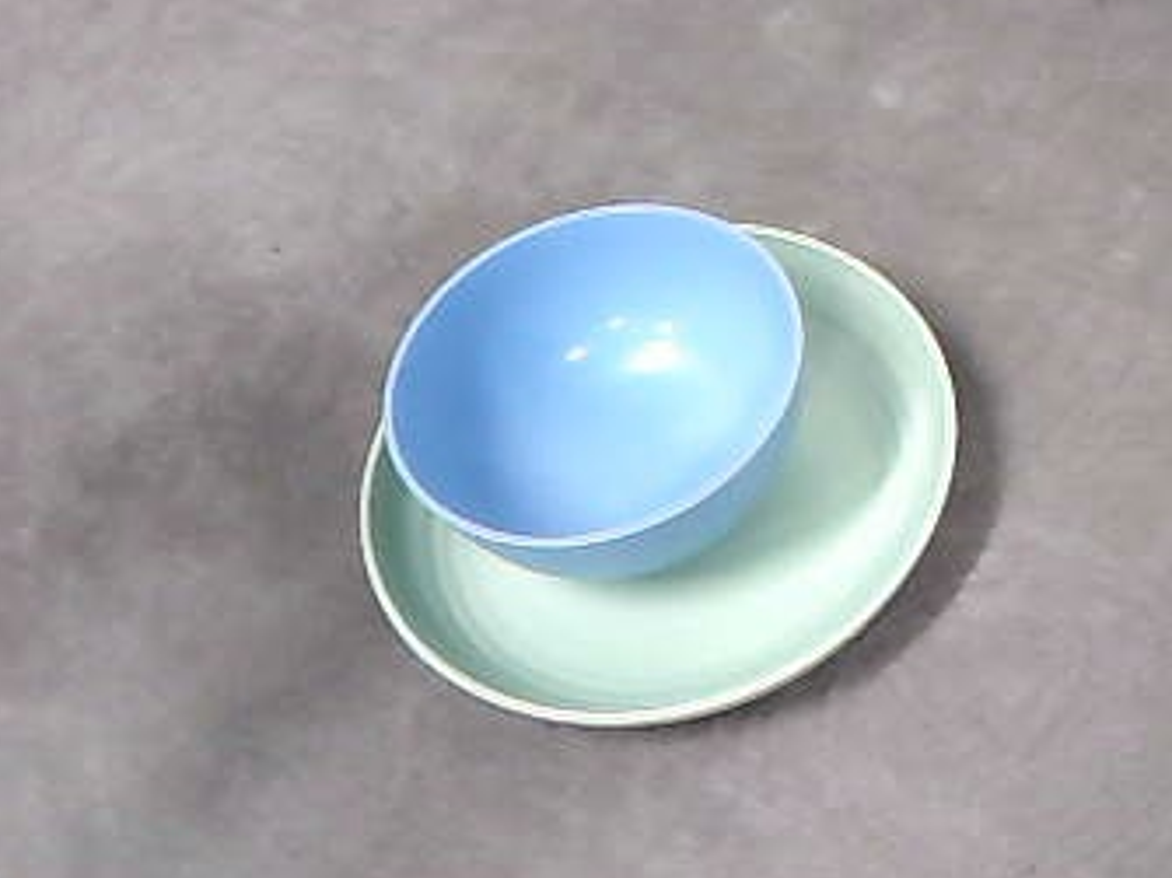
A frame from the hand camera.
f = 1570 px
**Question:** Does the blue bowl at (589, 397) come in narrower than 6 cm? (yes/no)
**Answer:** no

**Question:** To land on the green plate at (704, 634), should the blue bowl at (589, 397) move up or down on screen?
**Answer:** down

